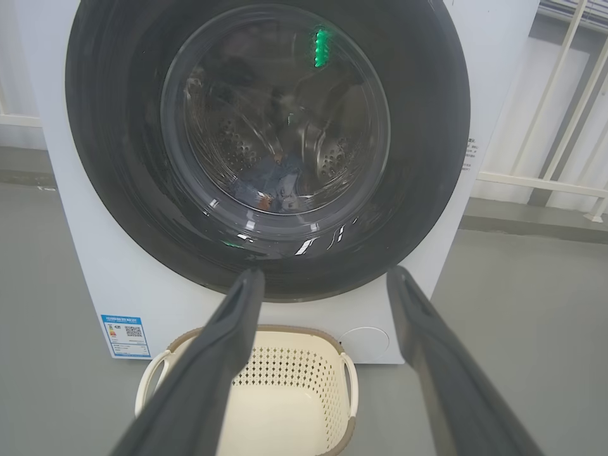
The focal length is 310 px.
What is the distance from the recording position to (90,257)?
48.1cm

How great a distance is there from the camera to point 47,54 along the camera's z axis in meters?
0.347

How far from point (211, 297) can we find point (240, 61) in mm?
357

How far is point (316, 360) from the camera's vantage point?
54.8cm

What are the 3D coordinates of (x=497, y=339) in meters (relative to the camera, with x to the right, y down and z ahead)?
(0.487, 0.282, 0.731)

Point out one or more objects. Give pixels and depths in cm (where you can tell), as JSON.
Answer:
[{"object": "green light", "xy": [320, 48], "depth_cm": 36.5}, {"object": "perforated steel drum", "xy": [233, 135]}]

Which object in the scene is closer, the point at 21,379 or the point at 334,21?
the point at 334,21

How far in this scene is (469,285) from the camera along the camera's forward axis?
92.6 centimetres

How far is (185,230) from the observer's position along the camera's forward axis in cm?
43.6

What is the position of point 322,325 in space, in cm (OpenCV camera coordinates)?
(3.5, 17.7, 55.9)

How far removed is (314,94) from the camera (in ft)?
1.353

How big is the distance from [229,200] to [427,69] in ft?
1.064

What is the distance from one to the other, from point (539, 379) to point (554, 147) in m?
1.159

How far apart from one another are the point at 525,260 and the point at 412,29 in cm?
113.2

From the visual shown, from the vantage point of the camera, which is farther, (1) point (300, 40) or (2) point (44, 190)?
(2) point (44, 190)

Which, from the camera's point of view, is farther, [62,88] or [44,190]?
[44,190]

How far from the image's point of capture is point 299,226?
0.485 metres

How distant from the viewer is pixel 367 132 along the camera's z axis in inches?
16.11
